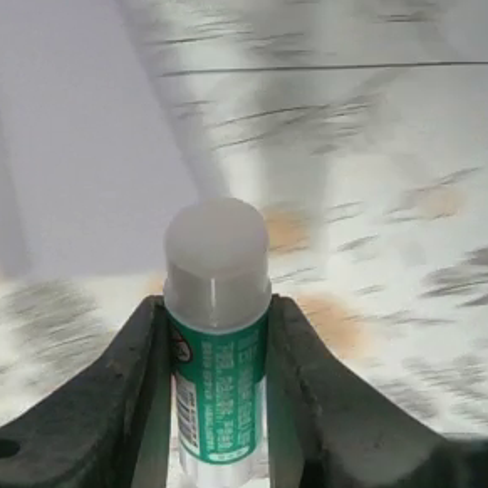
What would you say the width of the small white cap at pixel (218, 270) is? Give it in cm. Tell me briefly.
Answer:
I'd say 1.6 cm.
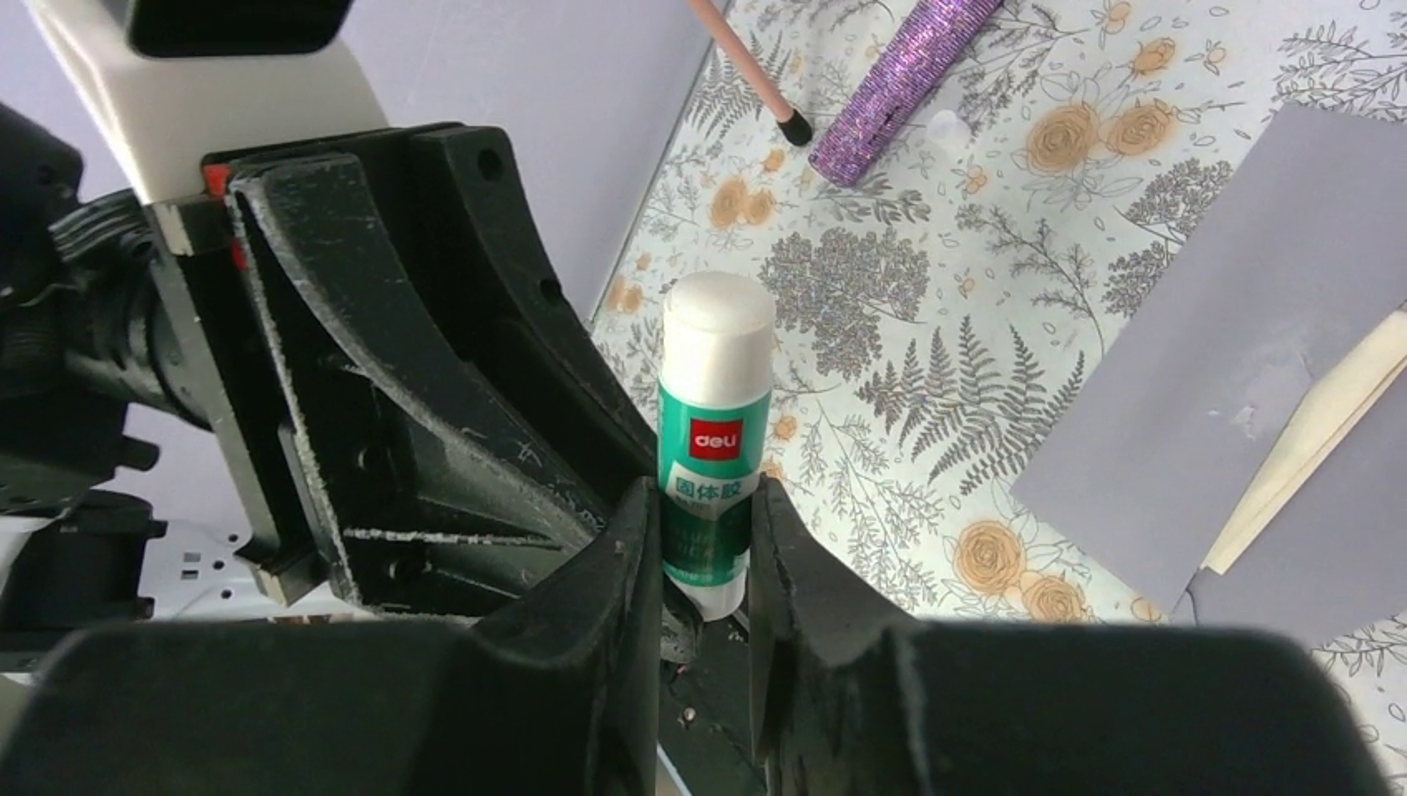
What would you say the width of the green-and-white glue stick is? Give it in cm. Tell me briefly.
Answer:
I'd say 1.8 cm.
